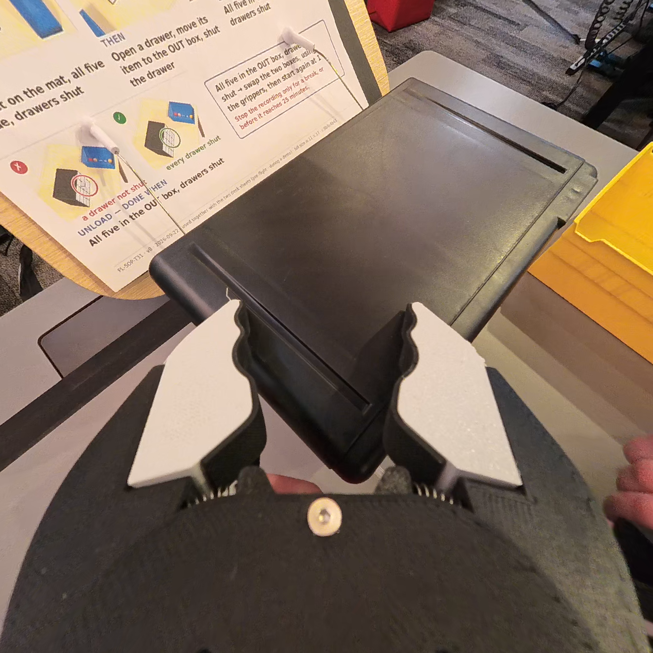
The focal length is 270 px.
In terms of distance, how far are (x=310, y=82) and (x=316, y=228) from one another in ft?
0.559

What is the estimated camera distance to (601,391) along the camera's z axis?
34.6cm

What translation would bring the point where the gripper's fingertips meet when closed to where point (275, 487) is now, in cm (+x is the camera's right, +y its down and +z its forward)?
(-5.1, 17.1, 12.9)

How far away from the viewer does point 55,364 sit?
34.3 centimetres

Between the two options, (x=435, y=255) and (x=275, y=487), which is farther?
(x=275, y=487)

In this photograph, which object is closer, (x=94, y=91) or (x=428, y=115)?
(x=94, y=91)

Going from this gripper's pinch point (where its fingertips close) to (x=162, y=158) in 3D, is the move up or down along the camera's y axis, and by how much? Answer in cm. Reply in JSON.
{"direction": "up", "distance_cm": 10.7}

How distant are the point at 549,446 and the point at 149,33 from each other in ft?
0.970

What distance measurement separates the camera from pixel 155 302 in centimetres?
37.8

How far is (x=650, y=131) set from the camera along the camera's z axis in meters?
1.546

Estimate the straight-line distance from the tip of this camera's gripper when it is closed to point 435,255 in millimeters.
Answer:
70

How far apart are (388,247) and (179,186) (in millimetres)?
158

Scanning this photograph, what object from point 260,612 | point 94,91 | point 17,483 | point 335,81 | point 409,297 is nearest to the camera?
point 260,612

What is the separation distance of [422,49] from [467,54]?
31.5 cm

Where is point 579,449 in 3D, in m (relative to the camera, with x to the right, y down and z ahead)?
(0.295, 0.144, 0.320)

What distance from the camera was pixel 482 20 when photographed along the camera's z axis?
210.3 cm

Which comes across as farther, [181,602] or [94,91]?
[94,91]

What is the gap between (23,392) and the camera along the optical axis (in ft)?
1.078

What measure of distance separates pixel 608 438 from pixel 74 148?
0.568 m

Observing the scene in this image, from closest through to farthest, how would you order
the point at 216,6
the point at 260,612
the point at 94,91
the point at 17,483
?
the point at 260,612 < the point at 94,91 < the point at 216,6 < the point at 17,483

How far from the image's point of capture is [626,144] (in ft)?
5.183

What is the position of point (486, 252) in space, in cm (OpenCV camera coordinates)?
(9.2, -4.3, 15.9)

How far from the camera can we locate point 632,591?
4.4 centimetres

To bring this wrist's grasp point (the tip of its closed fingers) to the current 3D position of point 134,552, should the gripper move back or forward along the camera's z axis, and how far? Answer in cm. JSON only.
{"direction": "back", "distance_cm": 9.8}

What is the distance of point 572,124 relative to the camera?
54.3 cm

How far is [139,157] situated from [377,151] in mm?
162

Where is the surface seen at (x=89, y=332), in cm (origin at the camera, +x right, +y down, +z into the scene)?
(-31.1, 0.8, 35.9)
